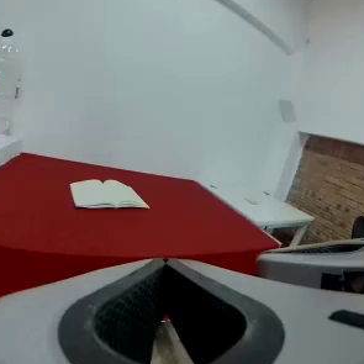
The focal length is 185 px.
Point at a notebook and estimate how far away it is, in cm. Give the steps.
Location: (109, 195)
Edge pixels: (71, 194), (137, 194)
Size in the image = 137 - 71 = 66 px
Actual size: about 28.1 cm
Distance from the camera = focal length * actual size / size in the image = 185 * 28.1 / 66 = 78.8 cm
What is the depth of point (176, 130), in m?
1.262
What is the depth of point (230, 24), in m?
1.148
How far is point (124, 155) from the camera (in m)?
1.191
